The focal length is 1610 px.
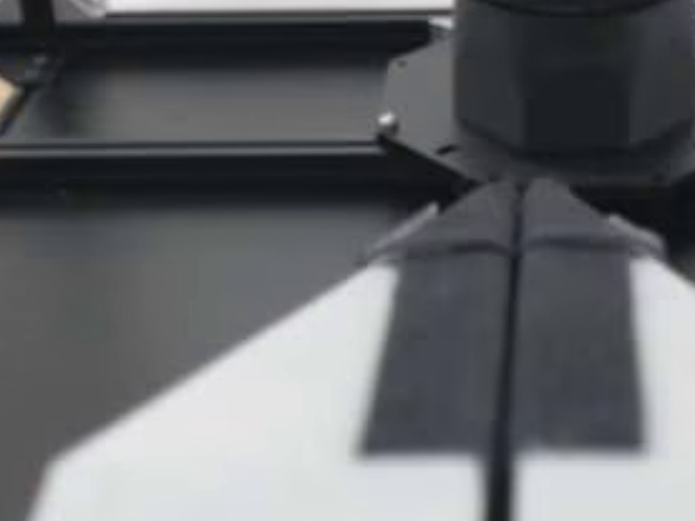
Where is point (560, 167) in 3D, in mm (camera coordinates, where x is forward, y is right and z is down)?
(757, 101, -44)

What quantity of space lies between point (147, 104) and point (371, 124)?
0.138 m

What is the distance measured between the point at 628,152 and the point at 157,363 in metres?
0.247

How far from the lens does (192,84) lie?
0.973 m

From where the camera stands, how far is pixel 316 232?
795mm

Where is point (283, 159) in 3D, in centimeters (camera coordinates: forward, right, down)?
(83.0, -3.3, -5.2)

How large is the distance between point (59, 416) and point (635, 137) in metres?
0.300

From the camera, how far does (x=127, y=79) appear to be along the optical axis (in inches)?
38.86

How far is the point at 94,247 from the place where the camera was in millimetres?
794

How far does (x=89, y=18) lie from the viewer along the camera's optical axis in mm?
1054

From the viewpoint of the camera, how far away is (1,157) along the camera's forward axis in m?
0.846

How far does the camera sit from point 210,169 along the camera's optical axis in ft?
2.748

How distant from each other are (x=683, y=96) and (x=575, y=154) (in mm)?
64

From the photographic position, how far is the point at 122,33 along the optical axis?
1.023 m

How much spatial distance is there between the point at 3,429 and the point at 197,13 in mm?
438

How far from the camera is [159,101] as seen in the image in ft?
3.126

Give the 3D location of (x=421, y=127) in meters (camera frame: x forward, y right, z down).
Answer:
(0.805, 0.037, -0.067)
